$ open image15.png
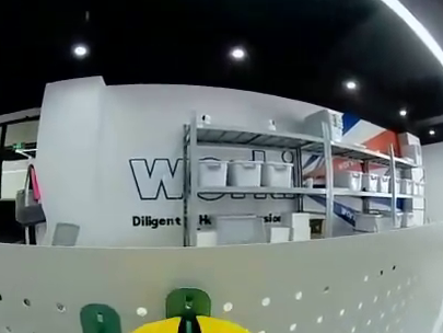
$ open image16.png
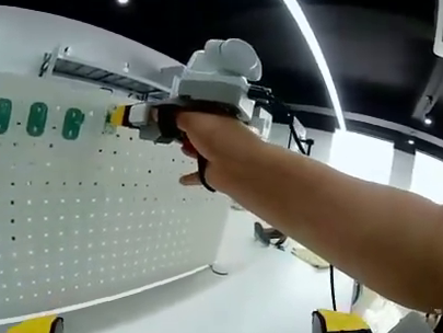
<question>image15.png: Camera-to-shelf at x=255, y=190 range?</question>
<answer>about 7 feet</answer>
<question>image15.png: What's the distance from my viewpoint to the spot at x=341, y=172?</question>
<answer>about 9 feet</answer>
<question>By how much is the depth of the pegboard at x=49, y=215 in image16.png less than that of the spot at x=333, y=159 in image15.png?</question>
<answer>10 feet</answer>
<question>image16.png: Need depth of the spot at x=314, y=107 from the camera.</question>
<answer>about 17 feet</answer>
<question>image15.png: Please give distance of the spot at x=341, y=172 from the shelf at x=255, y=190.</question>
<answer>about 5 feet</answer>
